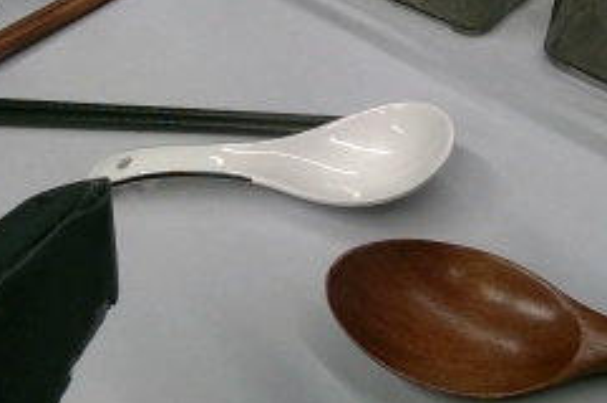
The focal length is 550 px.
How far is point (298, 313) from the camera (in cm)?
16.0
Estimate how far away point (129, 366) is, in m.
0.15
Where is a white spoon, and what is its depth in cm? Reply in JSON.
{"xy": [358, 162], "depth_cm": 18.3}
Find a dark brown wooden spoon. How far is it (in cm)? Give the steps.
Location: (464, 323)
Edge pixels: (487, 396), (525, 271)
Size in the image = sqrt((525 - 487)^2 + (396 - 271)^2) = 131 px
True size ≈ 3.4 cm
Distance = focal length * true size / size in the image = 550 * 3.4 / 131 = 14.3 cm
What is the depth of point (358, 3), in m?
0.27
